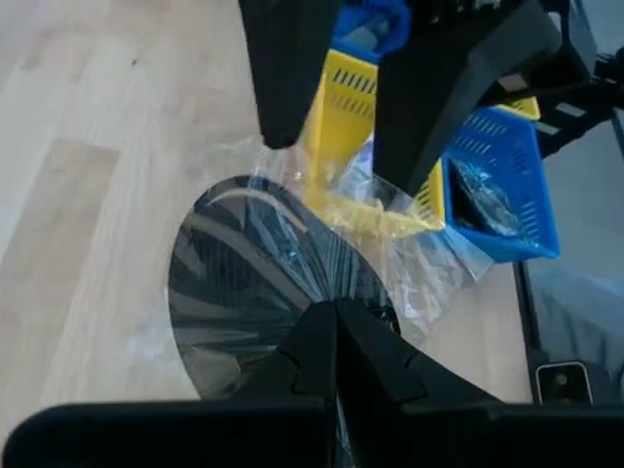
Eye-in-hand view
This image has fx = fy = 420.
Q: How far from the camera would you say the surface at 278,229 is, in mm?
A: 125 millimetres.
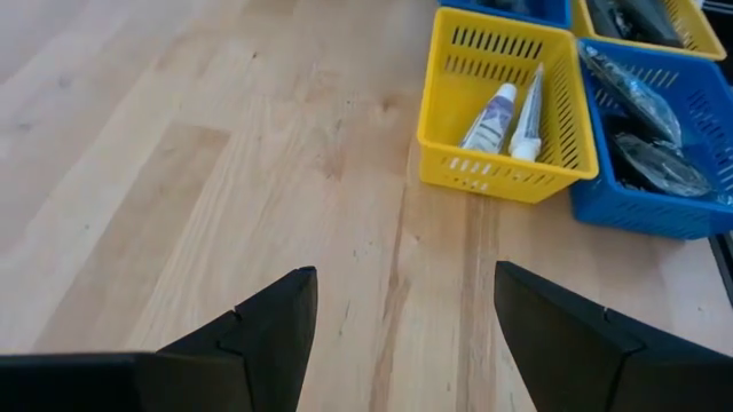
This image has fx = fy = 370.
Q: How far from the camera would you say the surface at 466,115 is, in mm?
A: 320 millimetres.
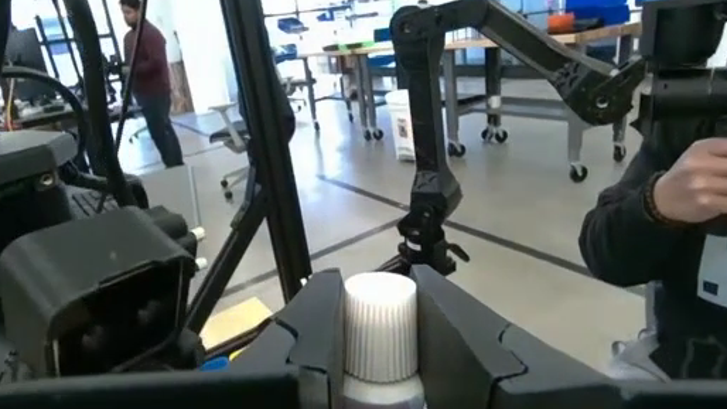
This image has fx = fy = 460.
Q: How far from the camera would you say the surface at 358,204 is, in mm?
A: 3400 millimetres.
